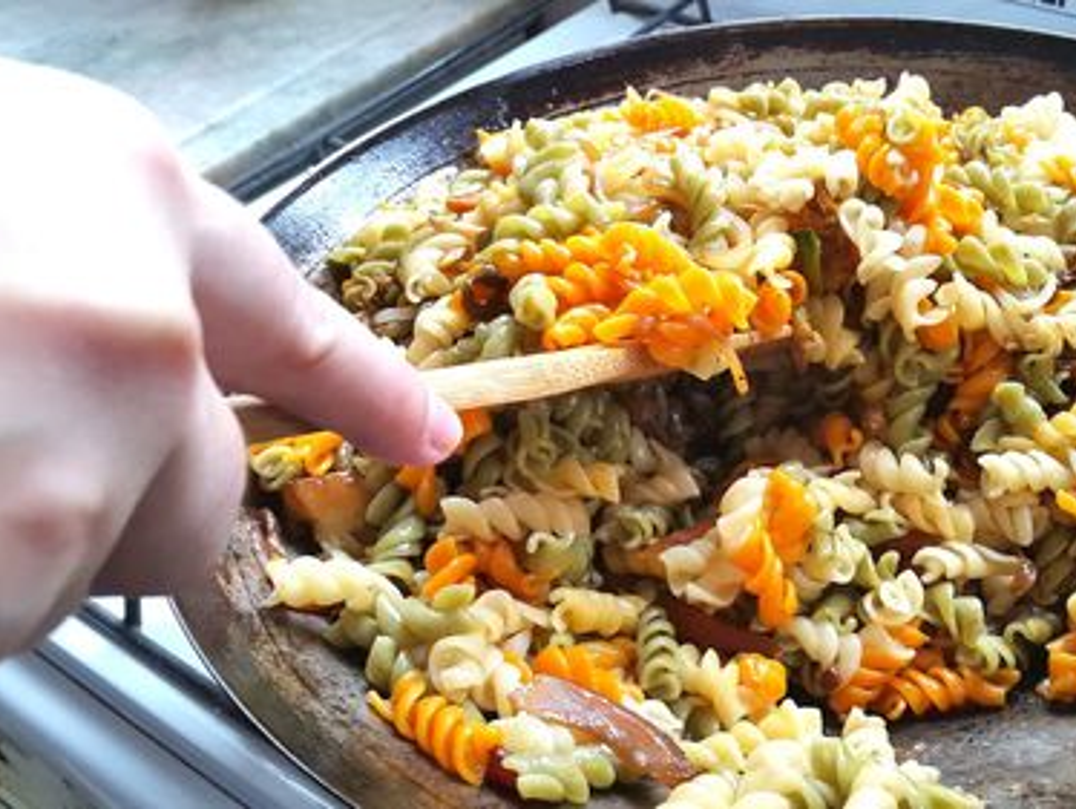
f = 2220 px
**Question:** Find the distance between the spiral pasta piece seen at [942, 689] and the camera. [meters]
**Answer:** about 0.586 meters

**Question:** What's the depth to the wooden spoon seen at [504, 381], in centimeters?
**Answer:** about 58.0 centimeters

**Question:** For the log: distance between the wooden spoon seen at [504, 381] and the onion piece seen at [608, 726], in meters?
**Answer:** about 0.096 meters

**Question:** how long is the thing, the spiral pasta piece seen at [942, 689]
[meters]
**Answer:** about 0.038 meters

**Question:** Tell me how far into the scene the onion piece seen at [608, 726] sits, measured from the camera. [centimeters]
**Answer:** about 54.6 centimeters

